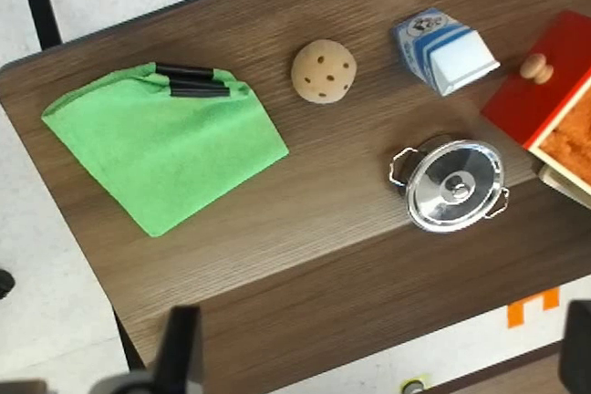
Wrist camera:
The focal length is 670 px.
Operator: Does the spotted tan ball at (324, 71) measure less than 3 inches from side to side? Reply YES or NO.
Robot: YES
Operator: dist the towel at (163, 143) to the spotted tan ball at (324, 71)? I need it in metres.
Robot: About 0.154 metres, straight-line.
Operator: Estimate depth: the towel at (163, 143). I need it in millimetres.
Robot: It's about 574 millimetres away.
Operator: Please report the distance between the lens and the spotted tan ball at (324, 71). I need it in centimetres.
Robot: Maybe 50.9 centimetres.
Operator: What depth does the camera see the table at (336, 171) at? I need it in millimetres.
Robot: It's 629 millimetres away.
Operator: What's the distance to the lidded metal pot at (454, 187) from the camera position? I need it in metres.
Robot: The lidded metal pot at (454, 187) sits about 0.625 metres away.
